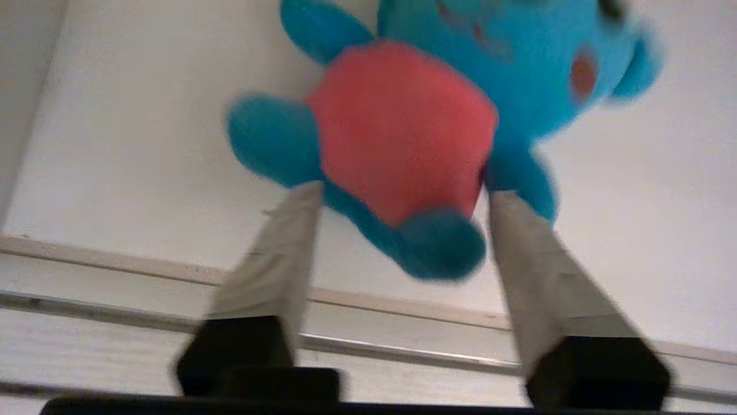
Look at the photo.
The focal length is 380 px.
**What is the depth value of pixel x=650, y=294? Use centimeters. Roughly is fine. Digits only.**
27

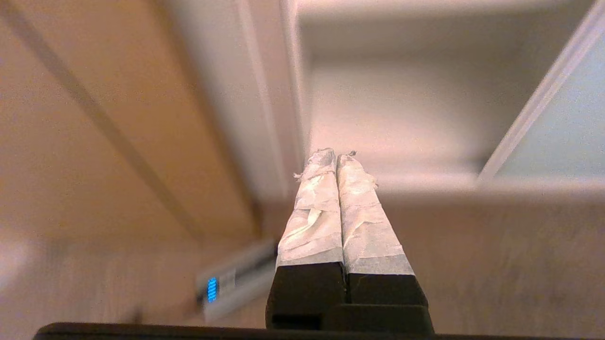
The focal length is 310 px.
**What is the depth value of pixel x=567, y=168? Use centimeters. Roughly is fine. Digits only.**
78

